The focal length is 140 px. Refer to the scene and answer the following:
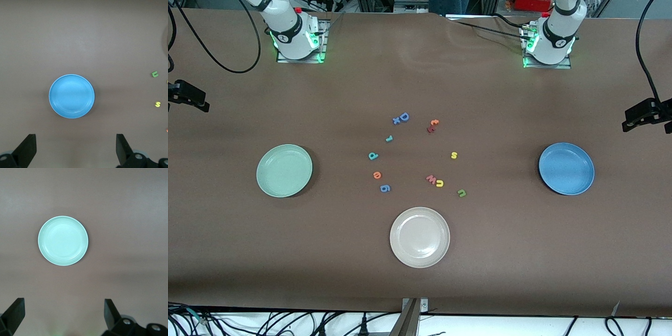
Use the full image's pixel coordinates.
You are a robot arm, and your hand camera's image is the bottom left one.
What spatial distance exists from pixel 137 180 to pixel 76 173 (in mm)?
232

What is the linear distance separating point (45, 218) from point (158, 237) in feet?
1.530

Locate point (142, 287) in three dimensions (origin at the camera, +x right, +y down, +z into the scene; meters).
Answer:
(0.257, 0.155, 0.611)

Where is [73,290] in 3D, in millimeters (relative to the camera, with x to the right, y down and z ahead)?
(-50, 172, 603)

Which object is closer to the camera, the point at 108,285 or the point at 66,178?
the point at 66,178

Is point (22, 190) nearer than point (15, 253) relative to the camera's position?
Yes

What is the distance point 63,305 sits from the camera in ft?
2.025

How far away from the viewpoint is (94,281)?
598 mm

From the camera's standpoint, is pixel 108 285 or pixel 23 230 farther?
pixel 108 285

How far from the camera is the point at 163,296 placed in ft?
2.047

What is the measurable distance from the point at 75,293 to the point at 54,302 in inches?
4.17

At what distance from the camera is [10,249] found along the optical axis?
55.6 centimetres

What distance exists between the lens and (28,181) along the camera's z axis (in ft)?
1.656

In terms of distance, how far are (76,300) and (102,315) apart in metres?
0.143

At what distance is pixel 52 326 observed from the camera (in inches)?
25.11

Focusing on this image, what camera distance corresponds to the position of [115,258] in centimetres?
57.9

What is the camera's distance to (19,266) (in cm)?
57.3
